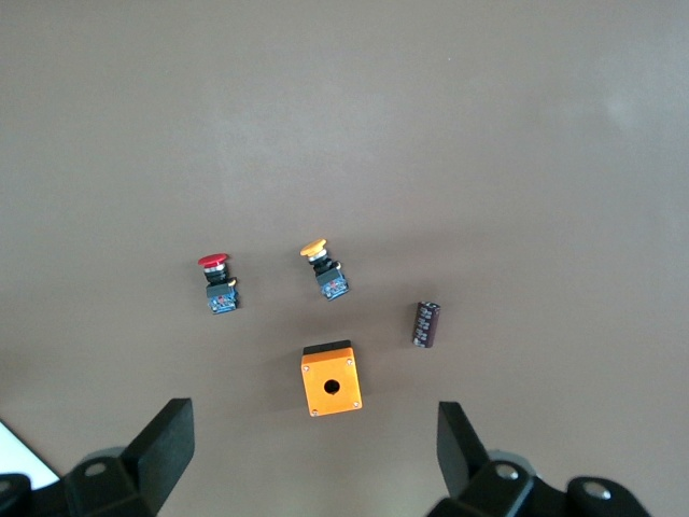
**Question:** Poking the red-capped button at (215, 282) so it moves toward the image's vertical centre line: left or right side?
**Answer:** Left.

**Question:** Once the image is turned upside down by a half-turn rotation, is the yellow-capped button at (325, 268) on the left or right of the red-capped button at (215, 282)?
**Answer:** Left.

